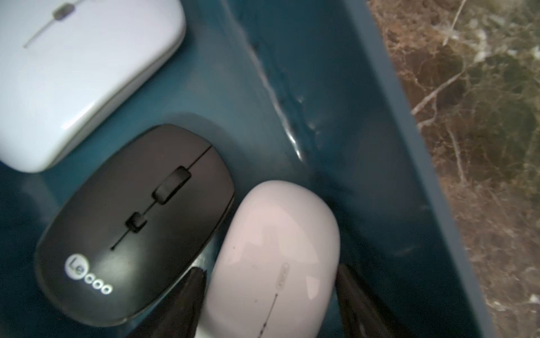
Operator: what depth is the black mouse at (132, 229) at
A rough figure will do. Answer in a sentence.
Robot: Its depth is about 8 centimetres.
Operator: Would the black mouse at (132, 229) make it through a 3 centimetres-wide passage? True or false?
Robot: False.
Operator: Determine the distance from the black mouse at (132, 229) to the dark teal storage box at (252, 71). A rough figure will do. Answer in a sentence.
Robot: The distance is about 10 centimetres.
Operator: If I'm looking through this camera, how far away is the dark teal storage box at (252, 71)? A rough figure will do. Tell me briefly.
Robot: Approximately 11 centimetres.
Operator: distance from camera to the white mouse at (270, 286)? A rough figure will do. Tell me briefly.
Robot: Looks like 7 centimetres.
